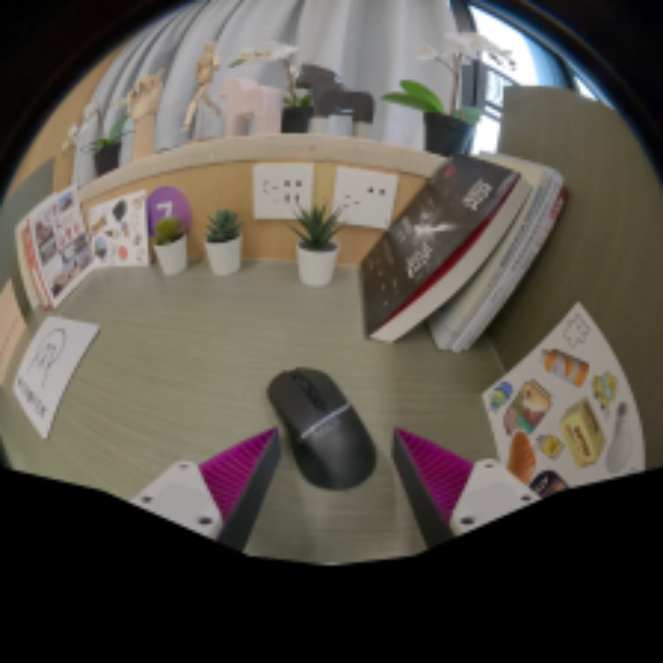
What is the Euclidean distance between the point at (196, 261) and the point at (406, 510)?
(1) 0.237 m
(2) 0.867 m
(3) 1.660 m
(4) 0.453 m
(4) 0.453 m
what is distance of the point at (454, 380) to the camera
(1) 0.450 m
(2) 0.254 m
(2) 0.254 m
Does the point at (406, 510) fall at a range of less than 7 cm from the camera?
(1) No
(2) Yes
(1) No
